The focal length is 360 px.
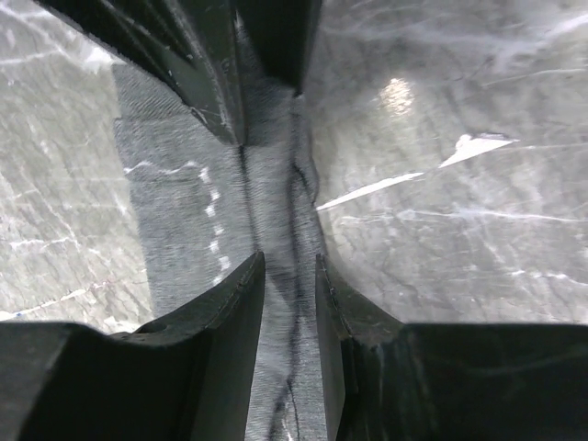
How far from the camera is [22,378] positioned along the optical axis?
3.1 cm

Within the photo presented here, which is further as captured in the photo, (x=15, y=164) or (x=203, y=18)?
(x=15, y=164)

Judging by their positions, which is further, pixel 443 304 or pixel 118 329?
pixel 118 329

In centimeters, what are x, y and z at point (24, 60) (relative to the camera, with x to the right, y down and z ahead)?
(-15.2, -8.7, 19.7)

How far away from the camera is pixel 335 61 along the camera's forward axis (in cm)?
15.7

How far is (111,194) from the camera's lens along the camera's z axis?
0.655 feet

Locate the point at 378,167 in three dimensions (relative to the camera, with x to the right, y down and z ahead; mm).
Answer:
(34, -23, 162)

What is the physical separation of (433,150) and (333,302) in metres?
0.09

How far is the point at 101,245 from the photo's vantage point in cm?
20.8

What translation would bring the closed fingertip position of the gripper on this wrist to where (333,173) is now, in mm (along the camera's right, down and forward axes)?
(20, -39, 18)

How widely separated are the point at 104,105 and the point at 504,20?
192 millimetres

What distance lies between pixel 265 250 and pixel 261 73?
0.07 meters

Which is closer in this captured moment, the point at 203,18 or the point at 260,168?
the point at 203,18

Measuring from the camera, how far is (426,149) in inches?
6.10

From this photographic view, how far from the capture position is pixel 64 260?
217 mm

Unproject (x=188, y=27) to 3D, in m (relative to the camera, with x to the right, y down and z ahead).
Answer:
(-0.023, -0.040, 0.074)

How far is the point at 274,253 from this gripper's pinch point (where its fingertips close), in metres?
0.01

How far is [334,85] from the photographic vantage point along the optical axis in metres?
0.16

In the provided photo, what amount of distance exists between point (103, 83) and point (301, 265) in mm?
141

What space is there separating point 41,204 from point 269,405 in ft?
0.58

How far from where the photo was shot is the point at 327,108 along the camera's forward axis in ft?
0.53

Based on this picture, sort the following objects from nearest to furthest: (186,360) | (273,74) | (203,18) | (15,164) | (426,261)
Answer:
(186,360)
(203,18)
(273,74)
(426,261)
(15,164)

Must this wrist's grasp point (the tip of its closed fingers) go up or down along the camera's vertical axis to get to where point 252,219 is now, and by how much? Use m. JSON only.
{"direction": "up", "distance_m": 0.018}

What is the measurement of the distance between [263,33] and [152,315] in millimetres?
164

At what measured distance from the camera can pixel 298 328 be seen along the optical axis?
0.17 meters

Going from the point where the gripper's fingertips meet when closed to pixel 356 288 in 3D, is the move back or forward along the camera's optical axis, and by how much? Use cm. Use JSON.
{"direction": "forward", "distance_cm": 2.6}

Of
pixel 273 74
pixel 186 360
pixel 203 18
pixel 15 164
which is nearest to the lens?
pixel 186 360
